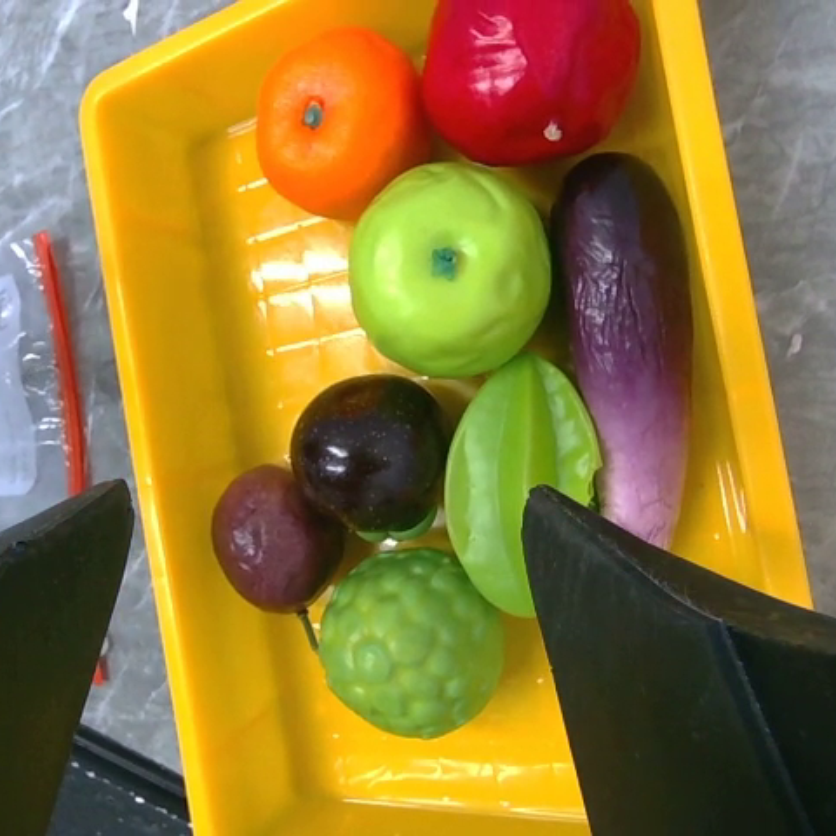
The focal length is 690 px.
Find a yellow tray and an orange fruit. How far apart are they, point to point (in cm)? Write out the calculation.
Yellow tray: pixel (234, 323), depth ≈ 34.8 cm
Orange fruit: pixel (342, 126), depth ≈ 26.1 cm
Gap across the image ≈ 8.4 cm
Depth gap = 34.8 - 26.1 = 8.7 cm
Total distance = √(gap across the image² + depth gap²) = √(8.4² + 8.7²) = 12.1 cm
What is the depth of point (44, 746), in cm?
11.0
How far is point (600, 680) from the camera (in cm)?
10.3
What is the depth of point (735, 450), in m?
0.207
